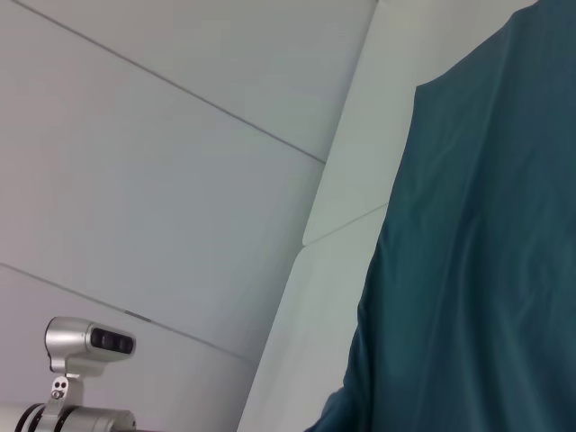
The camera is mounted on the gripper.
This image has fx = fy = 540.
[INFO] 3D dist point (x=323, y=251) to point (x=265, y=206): 20.7 centimeters.
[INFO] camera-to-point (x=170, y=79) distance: 97.5 centimeters.
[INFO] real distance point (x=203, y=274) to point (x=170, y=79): 35.2 centimeters.
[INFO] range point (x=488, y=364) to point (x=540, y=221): 11.4 centimeters.
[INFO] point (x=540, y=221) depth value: 41.6 centimeters.
